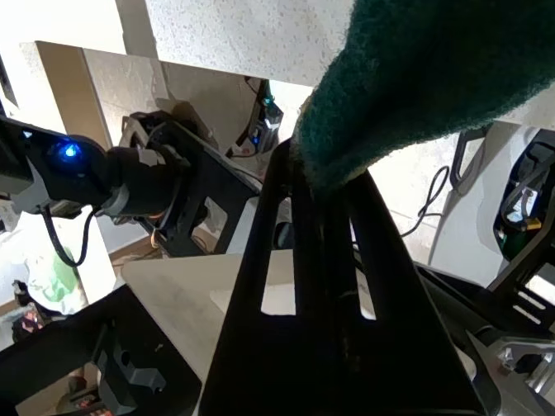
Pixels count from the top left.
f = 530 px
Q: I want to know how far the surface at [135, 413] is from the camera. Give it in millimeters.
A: 284
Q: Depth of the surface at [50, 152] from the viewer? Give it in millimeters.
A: 537
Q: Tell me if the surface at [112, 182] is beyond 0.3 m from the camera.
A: Yes
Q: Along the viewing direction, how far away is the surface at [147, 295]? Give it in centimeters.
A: 33.7
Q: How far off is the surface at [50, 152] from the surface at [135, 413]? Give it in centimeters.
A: 34.0
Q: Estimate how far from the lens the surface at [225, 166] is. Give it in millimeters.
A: 627
